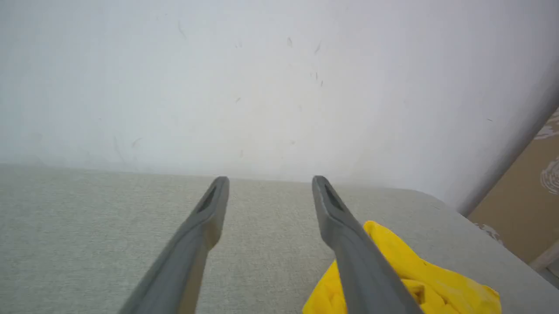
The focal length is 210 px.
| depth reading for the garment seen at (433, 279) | 25.7cm |
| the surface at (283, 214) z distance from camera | 33.3cm |
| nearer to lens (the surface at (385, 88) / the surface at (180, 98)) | The surface at (180, 98) |
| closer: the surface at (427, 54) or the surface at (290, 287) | The surface at (290, 287) |
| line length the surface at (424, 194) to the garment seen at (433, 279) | 37.4cm |
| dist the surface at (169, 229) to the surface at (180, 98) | 28.3cm |
